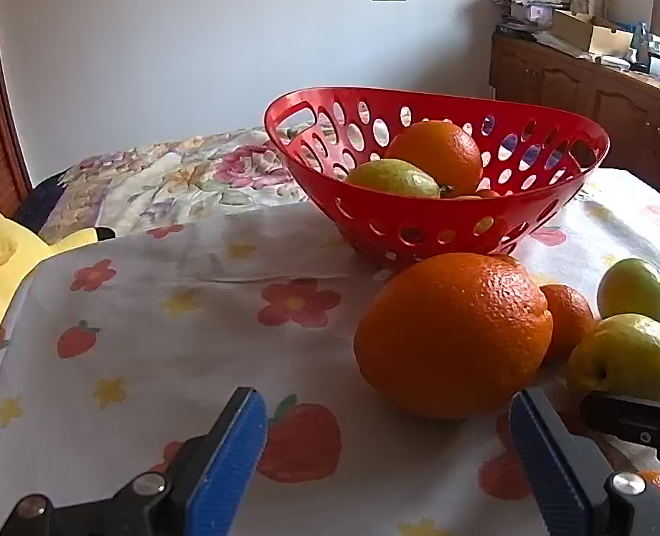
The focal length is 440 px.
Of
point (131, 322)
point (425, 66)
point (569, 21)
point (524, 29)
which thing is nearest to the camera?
point (131, 322)

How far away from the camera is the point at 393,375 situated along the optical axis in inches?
6.98

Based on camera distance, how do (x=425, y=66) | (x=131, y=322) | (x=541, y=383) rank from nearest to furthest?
(x=541, y=383)
(x=131, y=322)
(x=425, y=66)

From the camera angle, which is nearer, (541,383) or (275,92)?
(541,383)

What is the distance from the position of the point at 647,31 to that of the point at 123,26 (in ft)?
7.682

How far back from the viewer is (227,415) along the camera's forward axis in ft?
0.320

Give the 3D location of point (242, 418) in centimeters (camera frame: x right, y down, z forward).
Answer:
(-2.1, 3.5, 9.8)

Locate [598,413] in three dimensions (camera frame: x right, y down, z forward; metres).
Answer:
(0.113, 0.063, 0.156)

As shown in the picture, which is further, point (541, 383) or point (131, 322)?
point (131, 322)

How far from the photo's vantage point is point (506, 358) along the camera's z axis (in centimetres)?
16.6

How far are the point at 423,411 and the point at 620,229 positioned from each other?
294 millimetres

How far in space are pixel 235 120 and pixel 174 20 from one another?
59.9 cm

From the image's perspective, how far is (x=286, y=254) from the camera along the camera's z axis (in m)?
0.337

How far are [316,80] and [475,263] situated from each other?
2053 millimetres

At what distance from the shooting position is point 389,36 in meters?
1.950

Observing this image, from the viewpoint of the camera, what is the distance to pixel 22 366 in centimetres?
25.1

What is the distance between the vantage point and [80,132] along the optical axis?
186.8 centimetres

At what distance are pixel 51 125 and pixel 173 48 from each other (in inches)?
28.61

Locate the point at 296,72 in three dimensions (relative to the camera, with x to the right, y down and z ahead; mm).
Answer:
(-182, -936, 1975)

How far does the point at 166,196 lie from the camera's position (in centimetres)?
103.9

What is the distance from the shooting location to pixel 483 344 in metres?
0.165

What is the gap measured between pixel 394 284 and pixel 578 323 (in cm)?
10.7

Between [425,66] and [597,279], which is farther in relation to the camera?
[425,66]
